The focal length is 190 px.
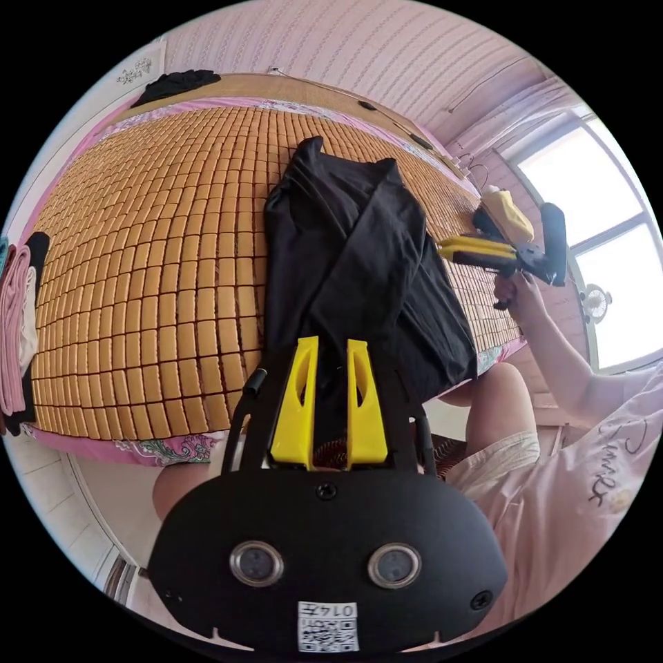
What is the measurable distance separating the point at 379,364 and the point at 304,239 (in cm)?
19.0

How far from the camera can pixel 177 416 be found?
138 millimetres

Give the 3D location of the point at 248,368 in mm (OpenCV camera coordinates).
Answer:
(-82, 28, 176)

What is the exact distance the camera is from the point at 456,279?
1.185ft

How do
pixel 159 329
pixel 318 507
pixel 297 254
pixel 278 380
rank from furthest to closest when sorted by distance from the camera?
pixel 297 254 → pixel 159 329 → pixel 278 380 → pixel 318 507

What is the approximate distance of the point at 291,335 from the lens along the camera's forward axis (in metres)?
0.197

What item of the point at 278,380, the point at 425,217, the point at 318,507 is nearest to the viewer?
the point at 318,507

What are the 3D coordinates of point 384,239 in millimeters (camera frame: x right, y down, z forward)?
(77, -149, 267)

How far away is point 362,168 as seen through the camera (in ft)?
1.046

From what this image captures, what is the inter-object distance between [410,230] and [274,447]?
0.367m

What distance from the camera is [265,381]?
8.7 centimetres

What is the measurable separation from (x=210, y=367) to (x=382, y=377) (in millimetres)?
155

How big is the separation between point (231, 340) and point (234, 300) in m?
0.042

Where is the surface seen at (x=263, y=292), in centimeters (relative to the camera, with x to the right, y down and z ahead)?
(-7.5, -5.0, 19.8)

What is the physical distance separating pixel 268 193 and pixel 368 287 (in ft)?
0.648

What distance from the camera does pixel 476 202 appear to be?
72.0 centimetres

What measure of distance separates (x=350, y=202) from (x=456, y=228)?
0.416 m

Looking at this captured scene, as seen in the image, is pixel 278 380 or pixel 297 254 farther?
pixel 297 254

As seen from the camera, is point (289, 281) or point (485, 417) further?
point (485, 417)

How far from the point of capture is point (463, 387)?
44.6 centimetres

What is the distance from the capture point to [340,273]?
23.0 centimetres

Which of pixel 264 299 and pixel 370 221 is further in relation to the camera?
pixel 370 221

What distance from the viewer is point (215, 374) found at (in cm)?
16.1
